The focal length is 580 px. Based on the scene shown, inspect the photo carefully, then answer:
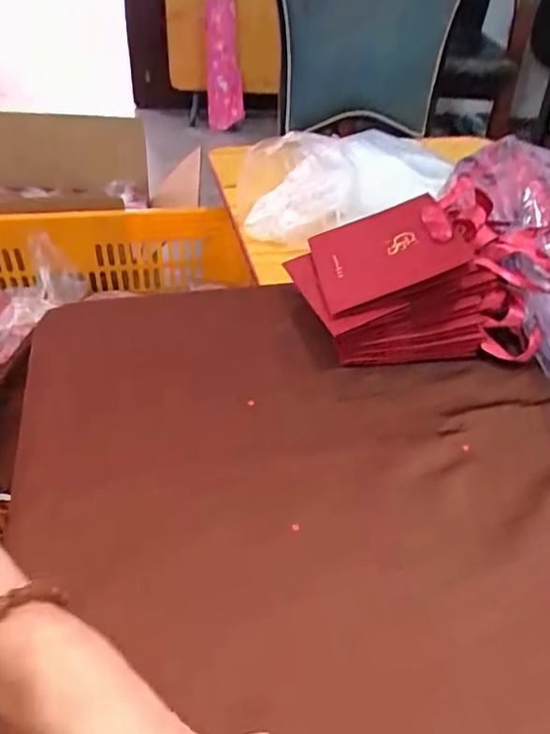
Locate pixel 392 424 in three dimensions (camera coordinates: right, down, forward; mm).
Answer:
(103, 50, 509)

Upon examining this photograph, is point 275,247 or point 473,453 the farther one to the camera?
point 275,247

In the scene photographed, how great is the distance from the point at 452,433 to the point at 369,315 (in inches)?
5.10

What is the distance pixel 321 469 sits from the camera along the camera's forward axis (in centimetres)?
46.6

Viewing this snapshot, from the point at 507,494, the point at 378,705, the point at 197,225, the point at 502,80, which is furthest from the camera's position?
the point at 502,80

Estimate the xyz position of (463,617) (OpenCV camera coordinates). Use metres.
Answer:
(0.131, 0.174, 0.402)

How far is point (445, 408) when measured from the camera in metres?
0.531

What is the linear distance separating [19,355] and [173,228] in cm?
51.1

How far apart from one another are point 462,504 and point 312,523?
0.121m

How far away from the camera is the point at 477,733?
0.349 meters

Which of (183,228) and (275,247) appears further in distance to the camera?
(183,228)

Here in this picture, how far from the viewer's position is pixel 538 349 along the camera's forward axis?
0.556 m

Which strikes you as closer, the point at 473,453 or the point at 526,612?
the point at 526,612

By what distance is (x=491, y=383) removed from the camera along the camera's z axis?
1.828ft

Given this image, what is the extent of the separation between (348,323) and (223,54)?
7.723 ft

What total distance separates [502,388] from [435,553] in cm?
19.6

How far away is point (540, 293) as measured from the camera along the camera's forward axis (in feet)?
1.928

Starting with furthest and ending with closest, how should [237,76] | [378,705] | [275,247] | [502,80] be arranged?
[237,76] > [502,80] > [275,247] > [378,705]

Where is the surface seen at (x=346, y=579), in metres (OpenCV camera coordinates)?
(0.052, 0.154, 0.421)

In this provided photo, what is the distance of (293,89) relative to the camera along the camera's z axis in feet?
4.267

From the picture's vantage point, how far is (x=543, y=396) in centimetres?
54.9

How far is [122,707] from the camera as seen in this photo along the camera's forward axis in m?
0.204

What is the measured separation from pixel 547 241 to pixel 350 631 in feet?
1.515
